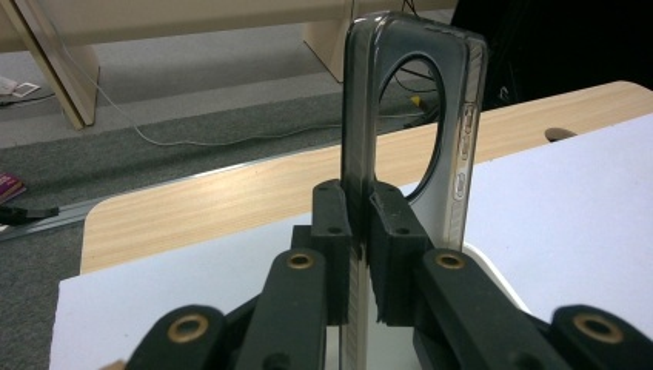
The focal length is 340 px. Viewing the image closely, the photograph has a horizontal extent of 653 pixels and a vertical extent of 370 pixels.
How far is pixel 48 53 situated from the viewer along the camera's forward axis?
1.222 m

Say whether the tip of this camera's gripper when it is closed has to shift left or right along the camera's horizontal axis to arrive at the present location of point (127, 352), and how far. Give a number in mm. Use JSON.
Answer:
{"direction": "left", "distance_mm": 139}

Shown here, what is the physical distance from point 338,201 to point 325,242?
0.020 m

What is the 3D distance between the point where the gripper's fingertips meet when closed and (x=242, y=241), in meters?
0.190

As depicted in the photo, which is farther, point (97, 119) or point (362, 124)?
point (97, 119)

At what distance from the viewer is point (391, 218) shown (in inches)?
3.37

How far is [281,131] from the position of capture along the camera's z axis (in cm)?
146.7

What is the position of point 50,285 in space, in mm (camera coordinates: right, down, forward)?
(-805, 292, 965)

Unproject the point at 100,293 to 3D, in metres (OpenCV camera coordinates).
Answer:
(-0.164, 0.078, 0.241)

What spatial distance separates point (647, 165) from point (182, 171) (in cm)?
129.2

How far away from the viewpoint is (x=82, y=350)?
0.213m

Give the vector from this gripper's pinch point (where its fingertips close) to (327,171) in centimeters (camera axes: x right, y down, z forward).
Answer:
(-0.9, -2.3, 25.9)

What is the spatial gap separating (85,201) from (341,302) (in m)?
1.385

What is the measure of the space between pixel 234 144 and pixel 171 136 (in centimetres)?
28.1

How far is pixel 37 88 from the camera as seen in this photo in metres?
1.606

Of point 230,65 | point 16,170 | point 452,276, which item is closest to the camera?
point 452,276

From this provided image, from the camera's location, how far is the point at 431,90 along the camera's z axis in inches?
67.47

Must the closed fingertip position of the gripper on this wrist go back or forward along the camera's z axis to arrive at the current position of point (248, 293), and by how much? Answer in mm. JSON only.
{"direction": "forward", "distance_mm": 134}

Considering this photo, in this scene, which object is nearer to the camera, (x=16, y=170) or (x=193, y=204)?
(x=193, y=204)

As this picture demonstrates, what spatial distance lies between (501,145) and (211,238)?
0.357 meters

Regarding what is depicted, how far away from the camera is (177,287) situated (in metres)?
0.248

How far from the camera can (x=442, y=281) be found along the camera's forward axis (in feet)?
0.212

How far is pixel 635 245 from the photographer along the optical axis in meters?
0.295

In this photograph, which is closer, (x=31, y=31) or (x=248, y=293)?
(x=248, y=293)

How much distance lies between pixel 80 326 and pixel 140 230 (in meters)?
0.099

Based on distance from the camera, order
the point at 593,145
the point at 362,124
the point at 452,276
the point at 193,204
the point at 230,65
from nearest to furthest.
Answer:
the point at 452,276
the point at 362,124
the point at 193,204
the point at 593,145
the point at 230,65

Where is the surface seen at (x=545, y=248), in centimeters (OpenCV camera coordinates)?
(19.0, 5.5, 28.7)
